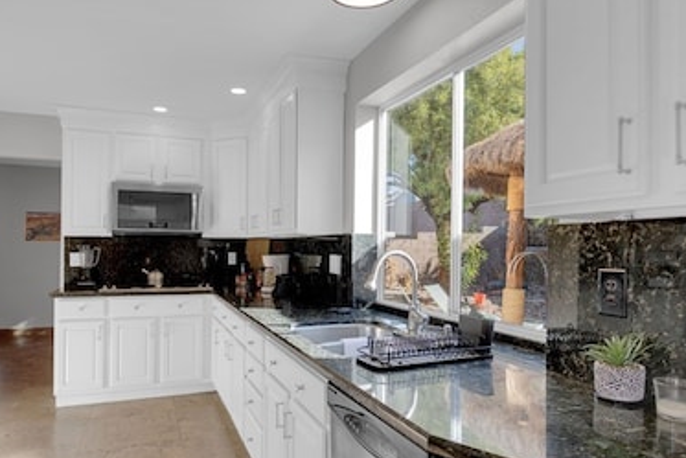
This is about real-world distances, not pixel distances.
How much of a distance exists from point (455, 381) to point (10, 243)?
7.32 m

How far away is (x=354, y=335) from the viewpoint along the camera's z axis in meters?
2.49

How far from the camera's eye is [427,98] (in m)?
2.70

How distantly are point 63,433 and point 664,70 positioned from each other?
3833mm

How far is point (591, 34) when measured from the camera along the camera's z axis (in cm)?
117

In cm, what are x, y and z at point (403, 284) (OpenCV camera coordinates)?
(34, 33, 286)

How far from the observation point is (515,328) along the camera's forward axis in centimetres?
197

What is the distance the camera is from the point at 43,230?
6.95 m

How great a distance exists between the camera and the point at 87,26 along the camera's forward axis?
2.64 m

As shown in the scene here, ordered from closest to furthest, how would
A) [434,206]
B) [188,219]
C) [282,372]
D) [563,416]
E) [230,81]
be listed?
1. [563,416]
2. [282,372]
3. [434,206]
4. [230,81]
5. [188,219]

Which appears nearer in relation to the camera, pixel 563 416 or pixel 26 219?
pixel 563 416

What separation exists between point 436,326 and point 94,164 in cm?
344

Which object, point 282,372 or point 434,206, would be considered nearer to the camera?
point 282,372

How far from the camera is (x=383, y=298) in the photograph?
2990 mm

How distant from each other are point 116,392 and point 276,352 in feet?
8.16

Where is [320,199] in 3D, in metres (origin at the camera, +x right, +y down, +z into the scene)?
(-0.15, -0.18, 3.18)

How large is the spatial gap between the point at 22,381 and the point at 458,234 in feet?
14.4

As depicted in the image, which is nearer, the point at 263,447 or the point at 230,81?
the point at 263,447

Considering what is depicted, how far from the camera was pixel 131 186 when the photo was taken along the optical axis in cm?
435

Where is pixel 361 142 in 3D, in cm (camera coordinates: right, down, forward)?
(11, -54, 316)

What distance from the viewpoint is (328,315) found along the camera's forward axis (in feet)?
9.24

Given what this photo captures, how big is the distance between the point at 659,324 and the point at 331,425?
1.00 meters

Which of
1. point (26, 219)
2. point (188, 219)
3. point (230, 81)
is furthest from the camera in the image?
point (26, 219)
